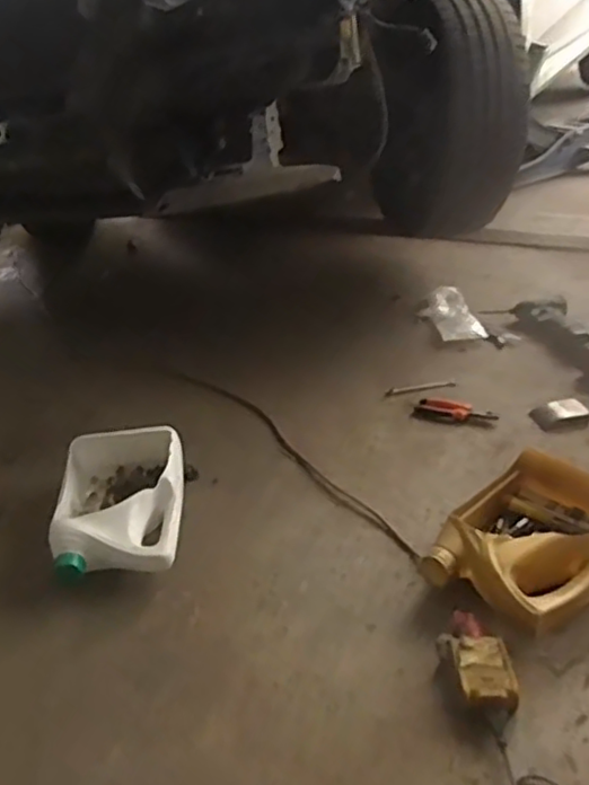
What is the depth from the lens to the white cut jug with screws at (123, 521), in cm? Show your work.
Edge pixels: (119, 430), (119, 570)
Physical size across the line of sight ≈ 23.7 cm
Size in pixels = 570 − 430 = 140 px
Focal length ≈ 700 px
Distance from the camera = focal length × physical size ÷ size in pixels = 700 × 23.7 ÷ 140 = 118.5 cm
